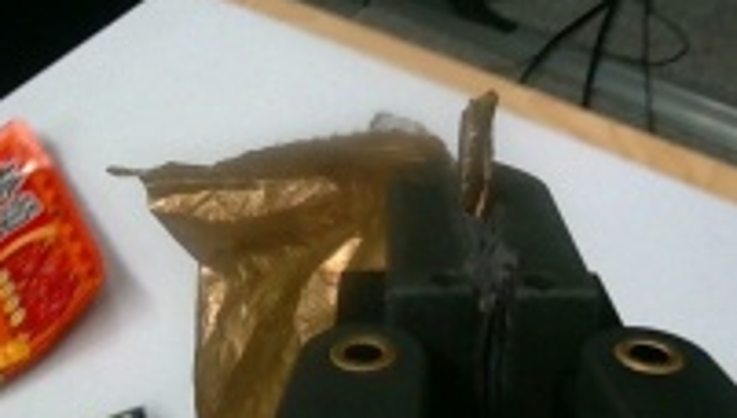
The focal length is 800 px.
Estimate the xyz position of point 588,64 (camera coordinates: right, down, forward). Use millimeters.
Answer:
(405, -267, 1455)

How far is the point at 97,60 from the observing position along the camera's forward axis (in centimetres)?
60.3

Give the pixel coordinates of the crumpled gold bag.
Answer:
(291, 265)

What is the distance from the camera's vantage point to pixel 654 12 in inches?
59.78

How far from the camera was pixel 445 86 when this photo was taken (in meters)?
0.51

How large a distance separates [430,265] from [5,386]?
15.50 inches

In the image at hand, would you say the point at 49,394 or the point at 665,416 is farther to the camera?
the point at 49,394

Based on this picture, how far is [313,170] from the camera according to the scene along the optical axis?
151 millimetres

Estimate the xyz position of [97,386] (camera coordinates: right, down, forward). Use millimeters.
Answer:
(-137, 90, 406)

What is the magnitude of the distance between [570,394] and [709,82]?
143.0 centimetres

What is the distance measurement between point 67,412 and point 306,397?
37.0cm

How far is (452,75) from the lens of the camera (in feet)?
1.76

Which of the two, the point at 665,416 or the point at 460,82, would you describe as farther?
the point at 460,82

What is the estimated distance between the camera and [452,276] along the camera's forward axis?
3.31 inches

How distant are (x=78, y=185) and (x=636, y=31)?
1.24 m

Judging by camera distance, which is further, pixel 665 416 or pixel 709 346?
pixel 709 346

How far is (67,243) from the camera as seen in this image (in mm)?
457

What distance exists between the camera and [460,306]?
8.1cm
